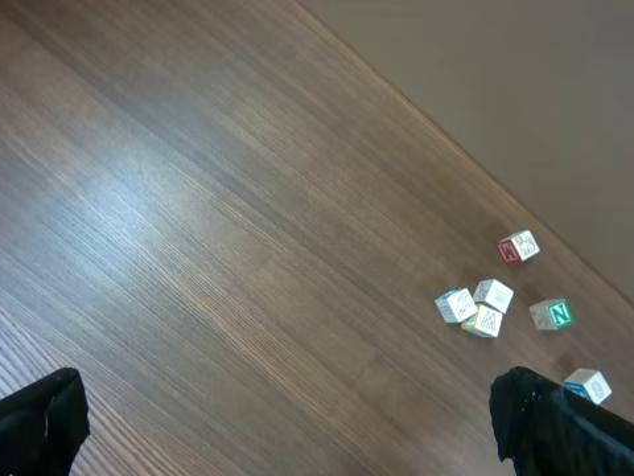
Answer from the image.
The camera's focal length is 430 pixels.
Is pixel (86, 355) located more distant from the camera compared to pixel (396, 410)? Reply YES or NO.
NO

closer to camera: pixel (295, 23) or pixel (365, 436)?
Pixel (365, 436)

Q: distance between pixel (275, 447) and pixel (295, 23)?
Roughly 51.6 cm

